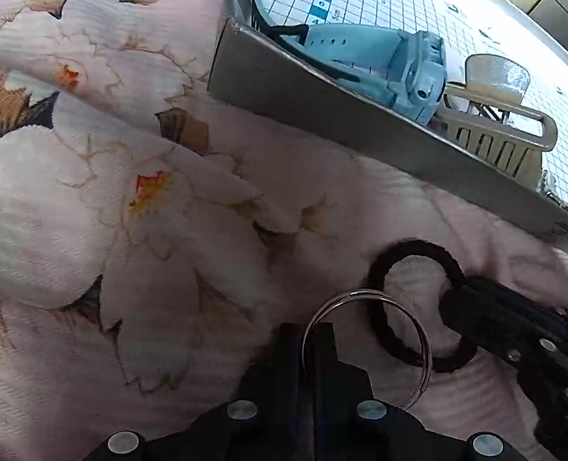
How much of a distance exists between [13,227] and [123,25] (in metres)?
0.095

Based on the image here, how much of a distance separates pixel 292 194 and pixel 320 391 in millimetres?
70

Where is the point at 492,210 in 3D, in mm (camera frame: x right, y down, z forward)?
(100, -10, 164)

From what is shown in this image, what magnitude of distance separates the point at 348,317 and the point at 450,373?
0.047 metres

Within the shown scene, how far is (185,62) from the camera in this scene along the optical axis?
137 millimetres

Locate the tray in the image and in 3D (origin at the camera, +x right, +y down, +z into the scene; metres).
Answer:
[317, 98], at (0.012, -0.046, 0.128)

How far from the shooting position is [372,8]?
205mm

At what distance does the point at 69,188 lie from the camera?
8.8 cm

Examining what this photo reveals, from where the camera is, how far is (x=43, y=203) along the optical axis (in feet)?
0.285

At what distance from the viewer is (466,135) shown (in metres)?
0.141

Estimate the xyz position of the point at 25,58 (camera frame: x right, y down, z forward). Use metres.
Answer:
(-0.094, -0.062, 0.103)

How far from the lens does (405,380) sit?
4.61 inches

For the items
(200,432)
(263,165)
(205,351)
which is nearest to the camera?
(200,432)

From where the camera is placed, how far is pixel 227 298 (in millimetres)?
102

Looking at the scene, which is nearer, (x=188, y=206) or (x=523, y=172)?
(x=188, y=206)

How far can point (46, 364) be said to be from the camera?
0.245 feet

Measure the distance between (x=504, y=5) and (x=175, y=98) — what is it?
13.23 inches

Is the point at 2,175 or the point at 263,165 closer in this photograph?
the point at 2,175

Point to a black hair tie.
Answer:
[413, 245]
